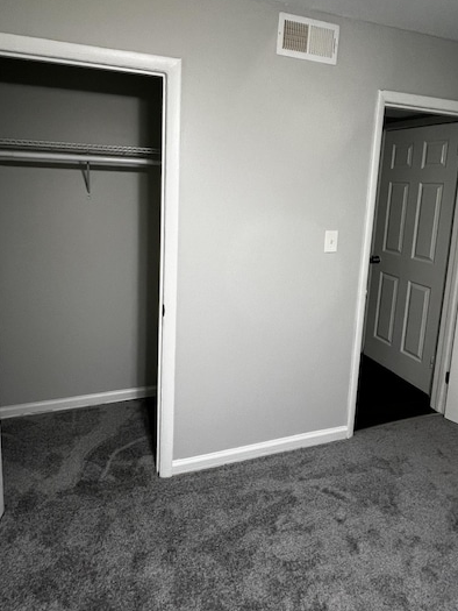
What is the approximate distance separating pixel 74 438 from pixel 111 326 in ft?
2.27

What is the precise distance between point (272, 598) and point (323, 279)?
144 centimetres

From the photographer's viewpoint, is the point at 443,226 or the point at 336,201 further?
the point at 443,226

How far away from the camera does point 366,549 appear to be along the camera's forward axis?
6.59ft

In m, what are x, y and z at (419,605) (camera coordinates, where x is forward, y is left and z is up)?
(1.78, -0.71, -1.09)

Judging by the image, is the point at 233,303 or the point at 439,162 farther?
the point at 439,162

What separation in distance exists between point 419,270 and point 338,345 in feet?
3.69

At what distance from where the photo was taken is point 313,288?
2412 millimetres

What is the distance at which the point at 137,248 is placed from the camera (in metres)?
2.82

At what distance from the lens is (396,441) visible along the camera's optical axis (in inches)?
109

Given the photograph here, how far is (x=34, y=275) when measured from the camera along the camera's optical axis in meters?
2.65

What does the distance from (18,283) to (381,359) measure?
2903mm

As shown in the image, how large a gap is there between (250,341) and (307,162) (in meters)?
1.01

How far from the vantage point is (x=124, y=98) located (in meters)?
2.48

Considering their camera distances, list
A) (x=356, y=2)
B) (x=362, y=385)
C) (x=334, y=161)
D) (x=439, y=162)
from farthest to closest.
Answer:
(x=362, y=385) → (x=439, y=162) → (x=334, y=161) → (x=356, y=2)

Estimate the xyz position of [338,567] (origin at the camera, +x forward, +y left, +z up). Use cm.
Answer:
(193, -45, -104)

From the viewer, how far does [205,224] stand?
206cm

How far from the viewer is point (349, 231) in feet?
7.80

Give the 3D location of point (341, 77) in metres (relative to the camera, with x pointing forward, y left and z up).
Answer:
(2.07, -0.60, 1.22)

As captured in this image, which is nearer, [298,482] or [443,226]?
[298,482]

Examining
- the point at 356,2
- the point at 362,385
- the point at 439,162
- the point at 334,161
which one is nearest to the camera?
the point at 356,2

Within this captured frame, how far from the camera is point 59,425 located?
280 centimetres

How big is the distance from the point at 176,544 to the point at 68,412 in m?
1.28
